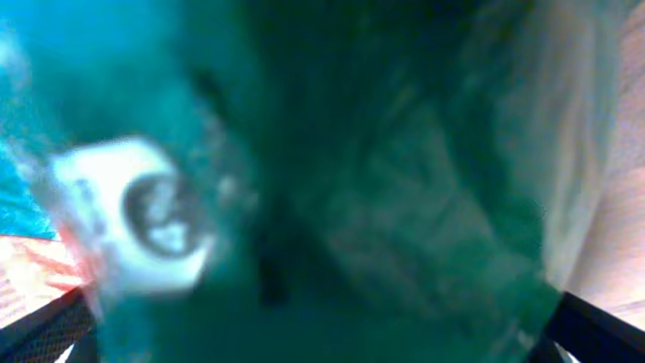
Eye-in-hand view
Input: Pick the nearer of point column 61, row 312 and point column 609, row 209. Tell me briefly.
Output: Looks like point column 61, row 312.
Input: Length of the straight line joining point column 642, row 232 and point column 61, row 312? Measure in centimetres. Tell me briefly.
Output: Roughly 16.5 centimetres.
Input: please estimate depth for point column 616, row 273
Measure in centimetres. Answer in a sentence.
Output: That's 11.2 centimetres.
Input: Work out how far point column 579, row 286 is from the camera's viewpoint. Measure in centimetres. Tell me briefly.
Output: 11.7 centimetres, roughly.
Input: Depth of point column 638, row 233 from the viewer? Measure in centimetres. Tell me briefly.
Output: Roughly 10.7 centimetres.
